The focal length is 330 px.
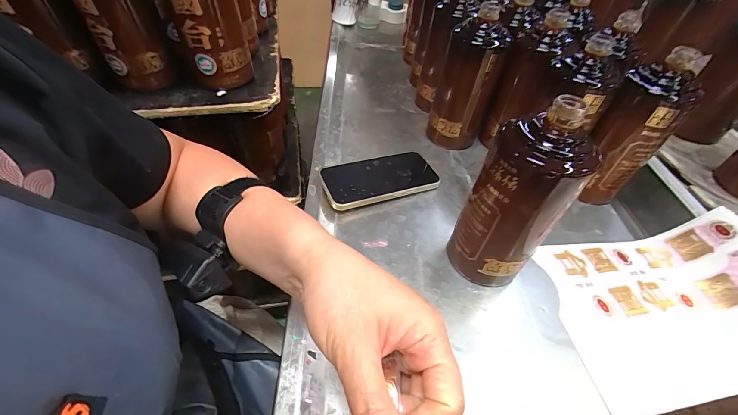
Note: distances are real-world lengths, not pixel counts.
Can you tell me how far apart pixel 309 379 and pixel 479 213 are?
0.208 m

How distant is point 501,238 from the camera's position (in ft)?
0.989

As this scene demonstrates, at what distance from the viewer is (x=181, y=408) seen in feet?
0.809

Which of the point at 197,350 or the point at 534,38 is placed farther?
the point at 534,38

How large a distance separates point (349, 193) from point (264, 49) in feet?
1.031

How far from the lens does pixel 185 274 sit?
0.251m

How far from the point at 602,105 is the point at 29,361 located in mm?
493

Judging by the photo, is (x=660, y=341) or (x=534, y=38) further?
(x=534, y=38)

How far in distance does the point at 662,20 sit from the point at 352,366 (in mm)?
753

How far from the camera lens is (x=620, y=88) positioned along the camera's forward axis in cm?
36.1

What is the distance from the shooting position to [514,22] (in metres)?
0.468

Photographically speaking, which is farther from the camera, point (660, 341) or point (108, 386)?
point (660, 341)

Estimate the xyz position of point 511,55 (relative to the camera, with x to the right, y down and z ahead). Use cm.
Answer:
(18.6, -19.9, 42.9)

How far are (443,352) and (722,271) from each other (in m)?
0.383

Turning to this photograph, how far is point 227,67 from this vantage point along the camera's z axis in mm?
427

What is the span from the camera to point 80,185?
0.186m

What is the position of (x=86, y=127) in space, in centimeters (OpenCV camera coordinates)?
(-16.8, -4.7, 19.3)

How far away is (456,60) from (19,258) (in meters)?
0.479

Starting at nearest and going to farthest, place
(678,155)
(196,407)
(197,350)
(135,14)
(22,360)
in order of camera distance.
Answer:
(22,360) → (196,407) → (197,350) → (135,14) → (678,155)

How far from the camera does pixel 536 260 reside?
0.377 meters

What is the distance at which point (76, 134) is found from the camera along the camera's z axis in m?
0.188

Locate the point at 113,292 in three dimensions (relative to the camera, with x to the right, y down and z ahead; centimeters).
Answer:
(-14.4, 4.8, 18.3)

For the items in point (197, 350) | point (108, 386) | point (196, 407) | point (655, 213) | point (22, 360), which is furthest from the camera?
point (655, 213)
